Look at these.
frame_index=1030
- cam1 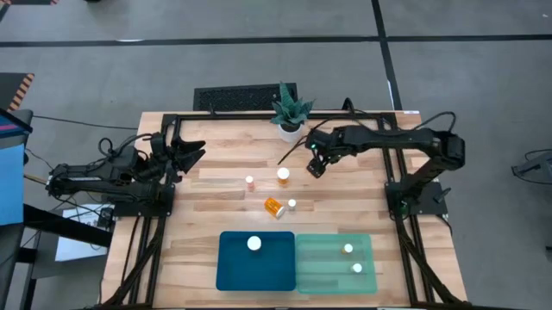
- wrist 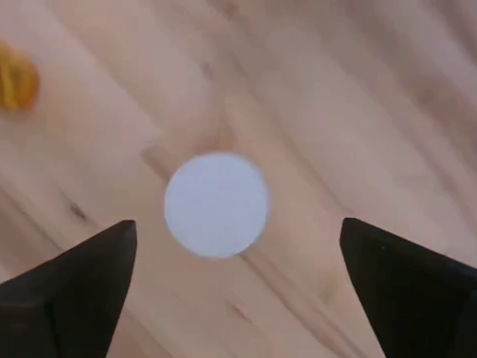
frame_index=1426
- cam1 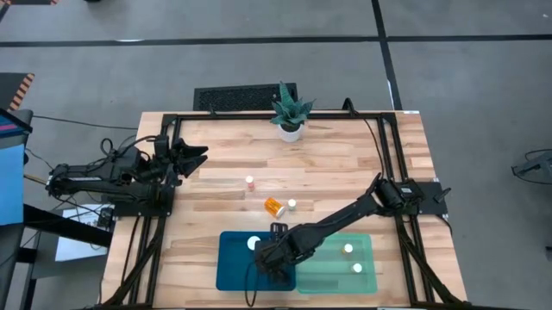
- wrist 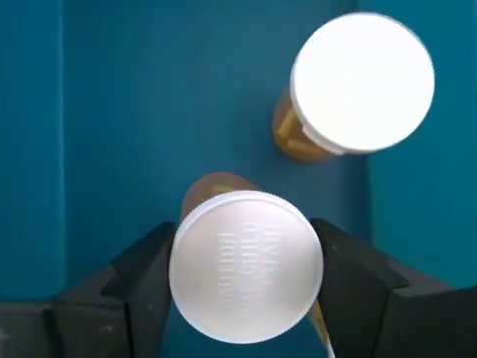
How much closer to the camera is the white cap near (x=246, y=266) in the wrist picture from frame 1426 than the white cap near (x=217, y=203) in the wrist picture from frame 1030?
50 mm

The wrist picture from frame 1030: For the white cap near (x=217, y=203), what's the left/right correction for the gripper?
5 mm to the left

